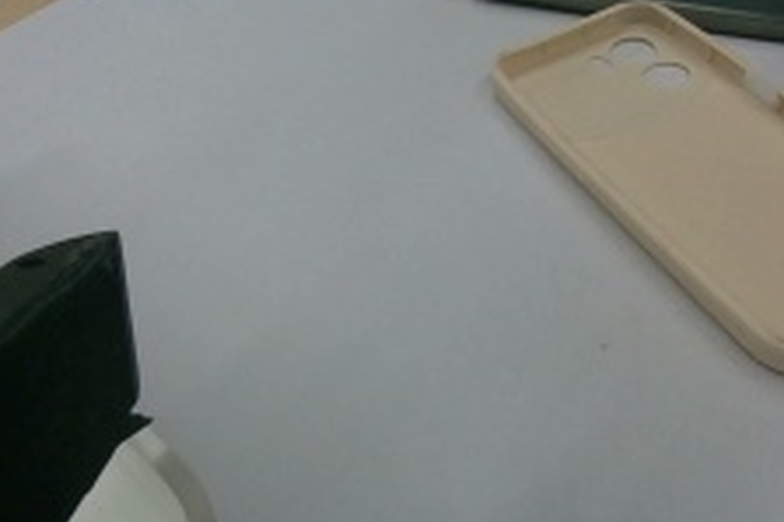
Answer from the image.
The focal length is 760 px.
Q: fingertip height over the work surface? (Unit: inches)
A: The drop is 4.0 inches.
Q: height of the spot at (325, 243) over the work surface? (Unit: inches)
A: Its height is 0.0 inches.
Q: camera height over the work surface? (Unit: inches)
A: The camera is at 7.3 inches.
